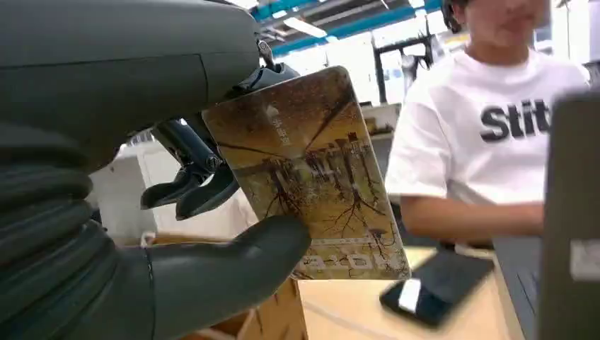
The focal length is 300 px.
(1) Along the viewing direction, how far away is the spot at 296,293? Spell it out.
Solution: twenty-six centimetres
